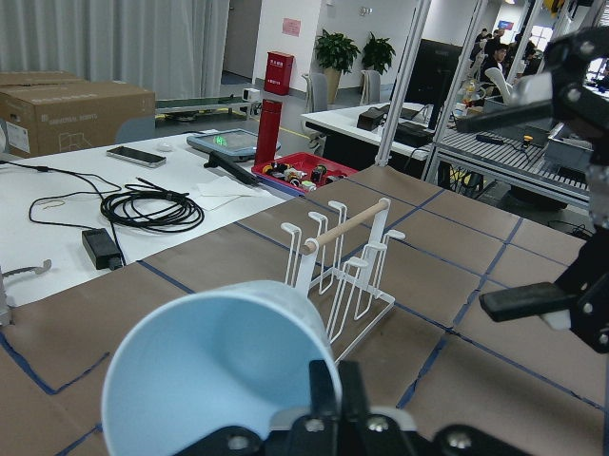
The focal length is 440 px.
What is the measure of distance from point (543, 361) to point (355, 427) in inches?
28.05

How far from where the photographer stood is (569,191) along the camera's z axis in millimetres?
1651

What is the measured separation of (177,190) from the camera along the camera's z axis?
3.919 feet

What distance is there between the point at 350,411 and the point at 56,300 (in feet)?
2.042

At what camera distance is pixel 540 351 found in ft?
2.395

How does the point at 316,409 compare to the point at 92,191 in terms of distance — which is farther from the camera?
the point at 92,191

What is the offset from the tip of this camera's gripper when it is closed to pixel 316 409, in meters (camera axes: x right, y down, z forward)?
(-0.010, -0.007, -0.037)

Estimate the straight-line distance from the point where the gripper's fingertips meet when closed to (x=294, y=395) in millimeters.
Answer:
58

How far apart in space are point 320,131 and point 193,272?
1649 millimetres

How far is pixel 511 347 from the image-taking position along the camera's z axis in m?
0.723

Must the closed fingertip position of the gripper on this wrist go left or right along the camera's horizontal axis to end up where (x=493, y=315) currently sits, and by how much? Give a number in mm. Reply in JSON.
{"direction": "right", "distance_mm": 120}

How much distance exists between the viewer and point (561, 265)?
1043 mm

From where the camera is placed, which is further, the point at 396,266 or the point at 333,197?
the point at 333,197

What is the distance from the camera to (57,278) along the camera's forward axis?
0.784 metres

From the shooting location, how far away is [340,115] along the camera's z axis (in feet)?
7.970

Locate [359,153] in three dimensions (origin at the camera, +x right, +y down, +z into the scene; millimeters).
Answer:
(262, -384, 2210)

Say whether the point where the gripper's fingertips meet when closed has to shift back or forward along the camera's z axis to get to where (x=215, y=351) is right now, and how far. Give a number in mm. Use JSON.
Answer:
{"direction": "forward", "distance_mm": 53}

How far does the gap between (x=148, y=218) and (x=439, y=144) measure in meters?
1.369

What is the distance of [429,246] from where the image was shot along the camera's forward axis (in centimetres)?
100.1

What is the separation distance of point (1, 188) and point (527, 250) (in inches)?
49.92

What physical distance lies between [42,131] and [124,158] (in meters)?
1.622

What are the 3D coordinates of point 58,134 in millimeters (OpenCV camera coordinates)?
(-1489, -574, 2643)

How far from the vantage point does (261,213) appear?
99.9 cm

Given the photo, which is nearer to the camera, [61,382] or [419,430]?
[61,382]

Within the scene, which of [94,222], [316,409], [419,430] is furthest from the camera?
[94,222]

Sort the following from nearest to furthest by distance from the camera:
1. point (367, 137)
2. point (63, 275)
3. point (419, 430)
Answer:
1. point (419, 430)
2. point (63, 275)
3. point (367, 137)

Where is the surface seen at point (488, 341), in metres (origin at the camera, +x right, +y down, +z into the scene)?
(0.299, 0.184, 0.727)
